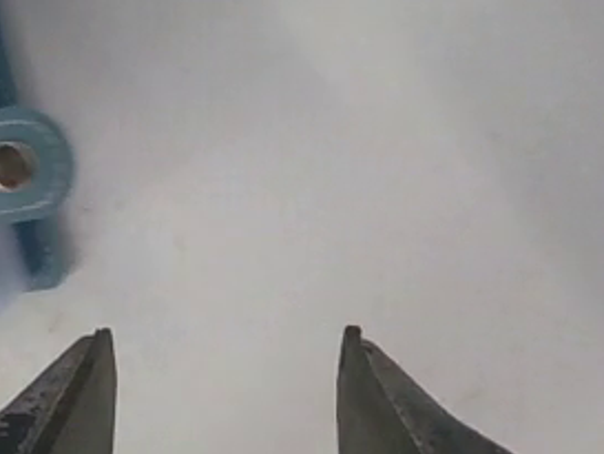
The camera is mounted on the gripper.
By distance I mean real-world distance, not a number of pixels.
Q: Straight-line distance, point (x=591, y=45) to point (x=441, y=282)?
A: About 0.070 meters.
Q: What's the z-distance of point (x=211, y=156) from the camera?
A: About 0.244 meters.
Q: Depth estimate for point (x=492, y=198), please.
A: About 0.250 meters.
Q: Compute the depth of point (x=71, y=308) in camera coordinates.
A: About 0.255 meters.
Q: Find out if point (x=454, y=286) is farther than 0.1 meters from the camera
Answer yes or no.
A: Yes.
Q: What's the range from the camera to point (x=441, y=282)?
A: About 0.256 meters.
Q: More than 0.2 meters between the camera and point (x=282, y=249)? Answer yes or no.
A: Yes.
